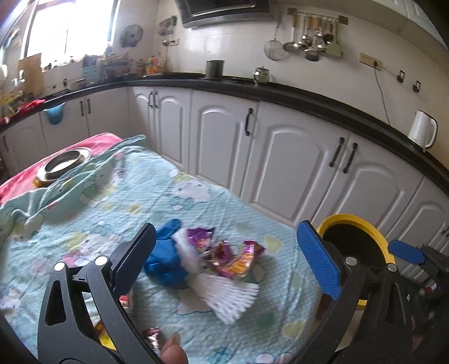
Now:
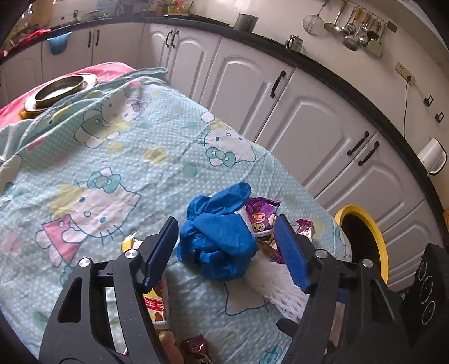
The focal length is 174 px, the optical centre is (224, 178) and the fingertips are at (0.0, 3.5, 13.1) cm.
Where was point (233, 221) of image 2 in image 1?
[164, 243]
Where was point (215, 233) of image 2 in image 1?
[156, 251]
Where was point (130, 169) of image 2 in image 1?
[117, 220]
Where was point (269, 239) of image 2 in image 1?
[211, 258]
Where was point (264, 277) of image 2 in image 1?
[201, 285]
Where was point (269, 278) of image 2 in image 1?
[204, 286]
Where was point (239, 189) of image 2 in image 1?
[171, 223]
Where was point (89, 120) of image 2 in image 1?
[88, 188]
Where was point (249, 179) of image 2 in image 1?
[204, 216]
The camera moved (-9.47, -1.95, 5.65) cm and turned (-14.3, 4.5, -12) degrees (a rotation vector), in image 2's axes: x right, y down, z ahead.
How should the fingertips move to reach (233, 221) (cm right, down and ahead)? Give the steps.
Match in image 1: (164, 243)
Lens distortion: too large to triangulate
Depth by eye ≈ 12.0 cm
Right of the camera ≈ 0.7 cm
Down from the camera ≈ 3.1 cm
From the fingertips = (right, down, depth) - fingertips = (0.7, 3.1, 12.0) - (0.0, 3.5, 13.1) = (0.7, -0.4, -1.1) cm
Is that point where the fingertips would close? yes
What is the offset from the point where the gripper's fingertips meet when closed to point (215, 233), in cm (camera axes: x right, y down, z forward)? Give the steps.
Match in image 1: (156, 251)
Lens distortion: too large to triangulate
Depth by eye ≈ 11.5 cm
Right of the camera ≈ -0.6 cm
Down from the camera ≈ 3.8 cm
From the fingertips = (right, down, depth) - fingertips = (-0.6, 3.8, 11.5) - (0.0, 3.5, 13.1) = (-0.6, 0.3, -1.6) cm
Is that point where the fingertips would close? yes
